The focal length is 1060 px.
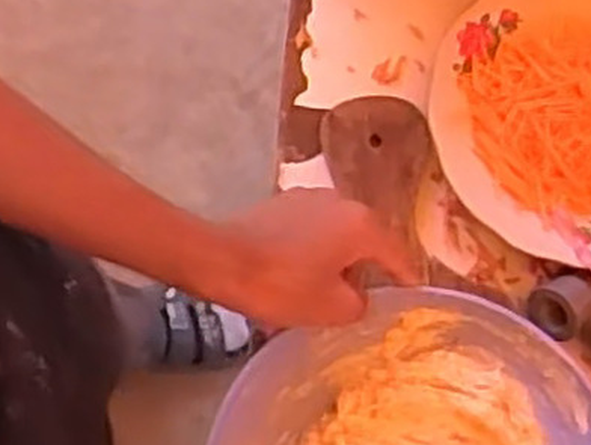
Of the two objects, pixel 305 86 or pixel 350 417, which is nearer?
pixel 350 417

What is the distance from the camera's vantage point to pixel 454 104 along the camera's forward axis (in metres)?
0.627

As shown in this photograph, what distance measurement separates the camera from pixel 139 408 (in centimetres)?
127.2

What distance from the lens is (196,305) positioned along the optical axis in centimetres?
128.3

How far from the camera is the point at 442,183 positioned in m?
0.628

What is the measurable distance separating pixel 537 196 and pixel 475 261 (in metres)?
0.053

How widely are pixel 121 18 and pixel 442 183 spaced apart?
0.858 meters

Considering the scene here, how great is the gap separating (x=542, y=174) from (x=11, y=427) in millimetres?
353

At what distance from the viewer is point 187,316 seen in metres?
1.274

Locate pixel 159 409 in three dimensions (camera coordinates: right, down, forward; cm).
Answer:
(-16.1, 22.1, 127.5)

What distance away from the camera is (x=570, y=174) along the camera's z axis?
0.616 metres

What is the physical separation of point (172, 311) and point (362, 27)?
0.685 metres

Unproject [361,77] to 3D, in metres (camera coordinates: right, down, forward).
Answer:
(0.040, -0.089, 0.650)

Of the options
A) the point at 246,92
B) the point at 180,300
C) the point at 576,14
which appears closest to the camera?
the point at 576,14

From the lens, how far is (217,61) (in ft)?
4.562

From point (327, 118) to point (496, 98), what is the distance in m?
0.101

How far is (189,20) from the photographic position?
1390mm

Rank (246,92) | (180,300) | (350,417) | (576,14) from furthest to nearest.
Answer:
(246,92), (180,300), (576,14), (350,417)

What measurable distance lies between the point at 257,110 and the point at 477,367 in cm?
85.4

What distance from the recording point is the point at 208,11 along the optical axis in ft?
4.606

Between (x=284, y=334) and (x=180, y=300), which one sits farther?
(x=180, y=300)

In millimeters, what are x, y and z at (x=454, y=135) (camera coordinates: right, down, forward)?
(94, -52, 625)
